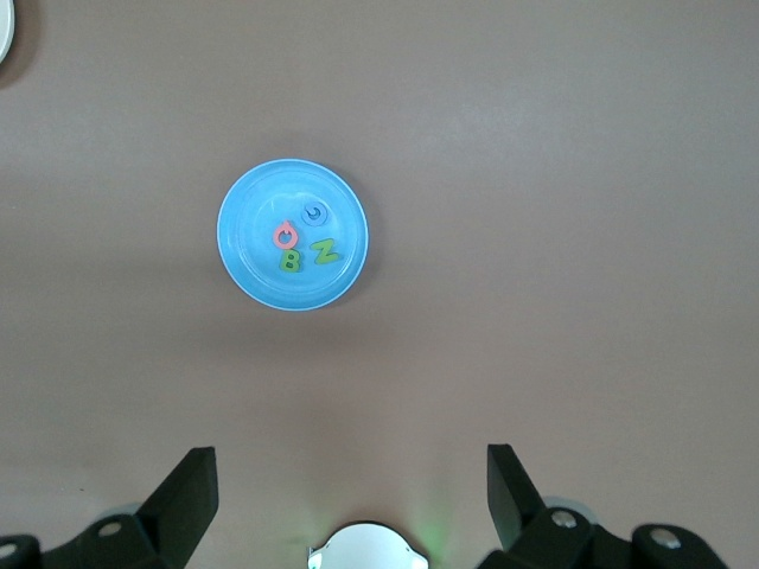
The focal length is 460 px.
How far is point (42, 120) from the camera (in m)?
0.602
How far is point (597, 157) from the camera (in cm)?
58.1
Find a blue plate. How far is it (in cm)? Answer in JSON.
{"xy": [293, 230], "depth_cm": 61.1}
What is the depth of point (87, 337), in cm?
66.7
